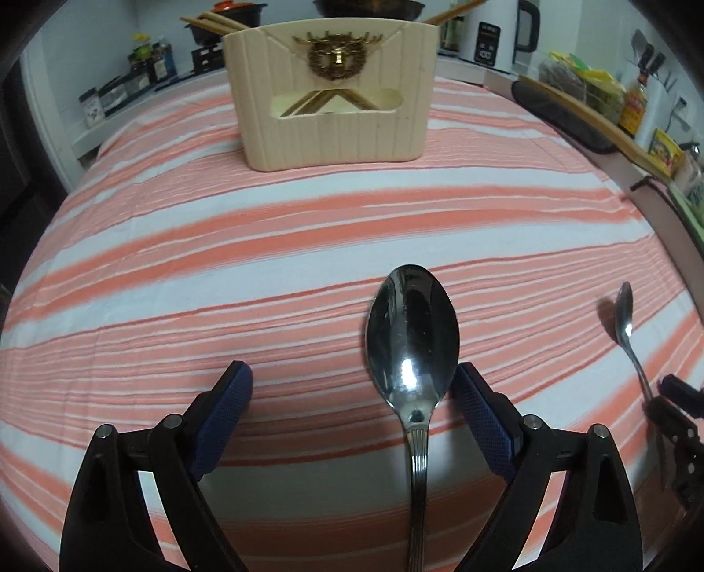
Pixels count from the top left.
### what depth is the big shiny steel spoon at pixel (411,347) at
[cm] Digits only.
10.2

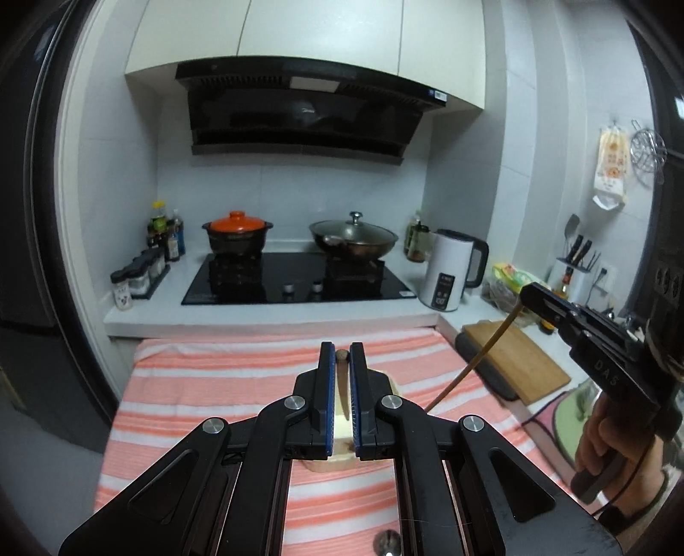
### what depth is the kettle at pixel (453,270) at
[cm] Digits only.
74.3

